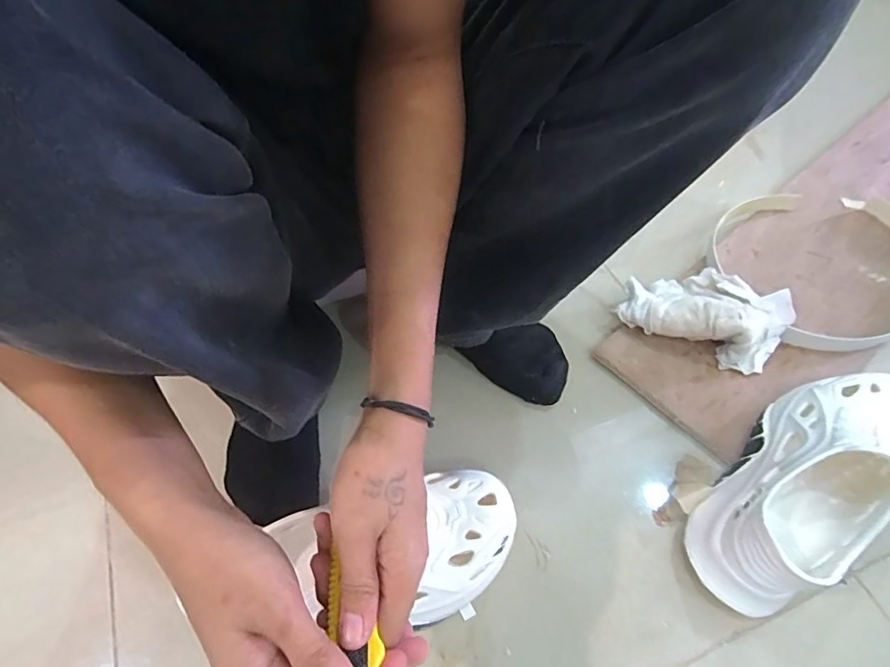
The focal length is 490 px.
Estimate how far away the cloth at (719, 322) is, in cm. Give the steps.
Edges: (626, 286), (786, 331)
Real size ≈ 18.2 cm
Apparent size = √((786 − 626)² + (331 − 286)²) = 166 px
Depth = focal length × real size / apparent size = 490 × 18.2 / 166 = 53.7 cm
